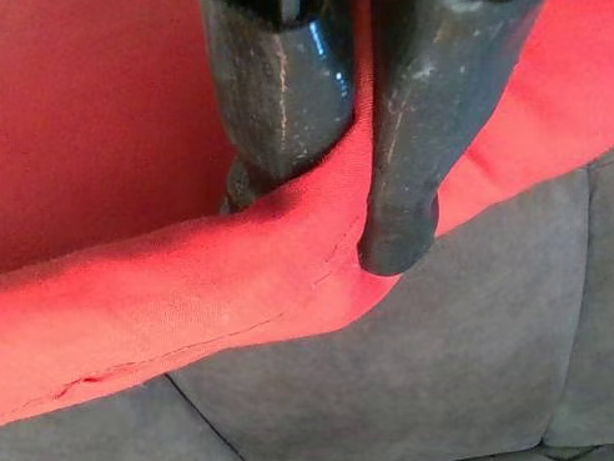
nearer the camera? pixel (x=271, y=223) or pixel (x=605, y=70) Pixel (x=271, y=223)
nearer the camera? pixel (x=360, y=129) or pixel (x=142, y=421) Pixel (x=360, y=129)
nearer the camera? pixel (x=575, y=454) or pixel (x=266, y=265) Pixel (x=266, y=265)
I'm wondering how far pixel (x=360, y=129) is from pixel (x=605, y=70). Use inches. 2.5 in
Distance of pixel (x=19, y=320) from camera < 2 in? No
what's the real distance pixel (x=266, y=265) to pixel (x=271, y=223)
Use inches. 0.2 in
